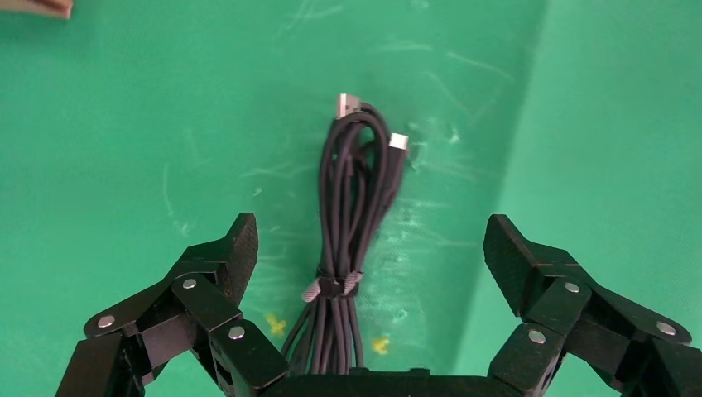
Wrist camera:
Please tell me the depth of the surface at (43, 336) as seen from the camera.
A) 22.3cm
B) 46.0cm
A
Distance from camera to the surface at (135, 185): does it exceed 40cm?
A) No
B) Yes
A
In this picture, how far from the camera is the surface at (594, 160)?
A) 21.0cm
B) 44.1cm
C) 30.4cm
A
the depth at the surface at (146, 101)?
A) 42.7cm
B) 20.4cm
B
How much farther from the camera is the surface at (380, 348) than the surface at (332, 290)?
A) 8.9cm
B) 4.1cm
B
